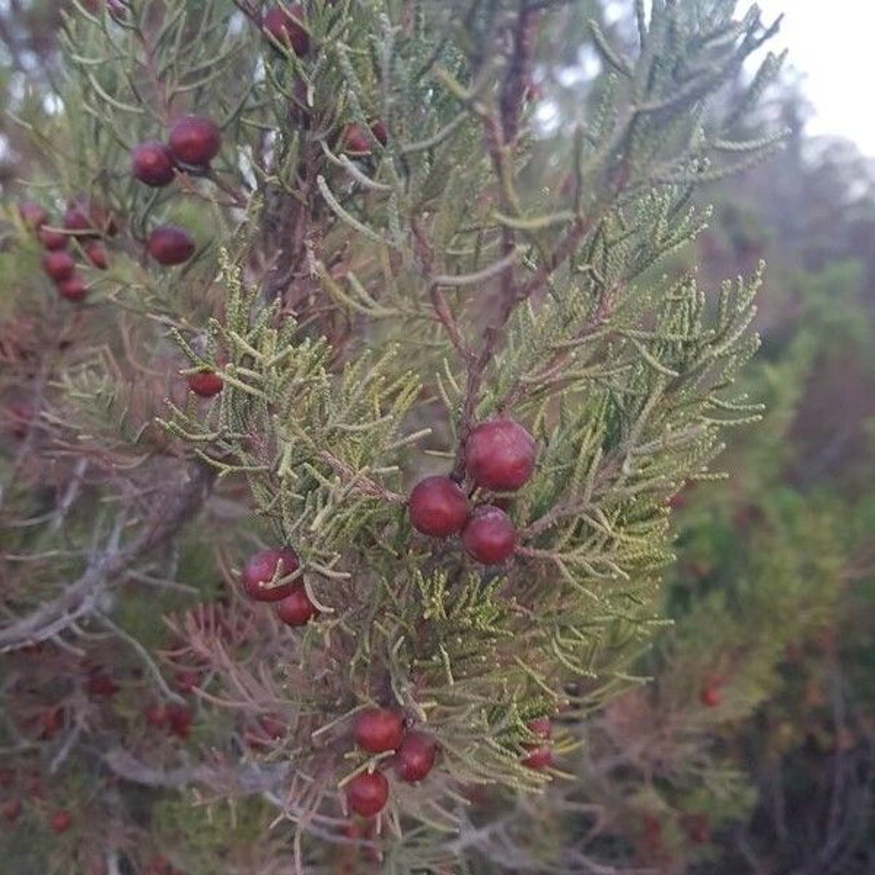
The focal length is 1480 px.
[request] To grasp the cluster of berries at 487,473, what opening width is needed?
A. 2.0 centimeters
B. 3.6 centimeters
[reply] A
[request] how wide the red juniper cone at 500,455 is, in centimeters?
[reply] 1.1 centimeters.
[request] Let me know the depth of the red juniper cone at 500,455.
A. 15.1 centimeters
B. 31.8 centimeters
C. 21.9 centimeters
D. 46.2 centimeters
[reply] C
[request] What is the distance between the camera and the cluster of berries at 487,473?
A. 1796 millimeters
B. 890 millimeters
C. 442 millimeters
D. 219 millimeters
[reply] D
